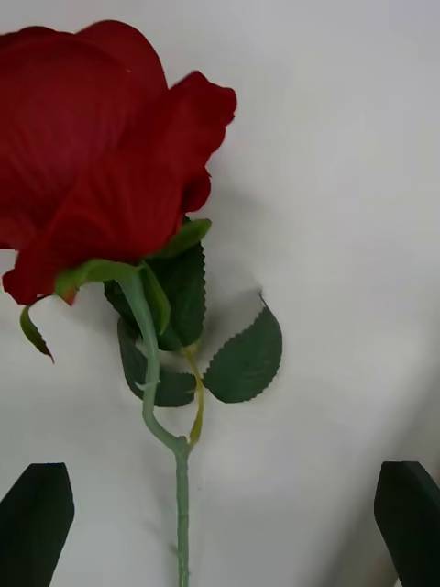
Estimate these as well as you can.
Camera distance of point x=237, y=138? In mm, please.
144
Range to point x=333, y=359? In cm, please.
16.7
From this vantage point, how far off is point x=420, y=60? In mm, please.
142
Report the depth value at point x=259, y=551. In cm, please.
18.8
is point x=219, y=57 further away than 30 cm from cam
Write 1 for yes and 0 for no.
0
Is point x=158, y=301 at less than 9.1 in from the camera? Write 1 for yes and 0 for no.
1
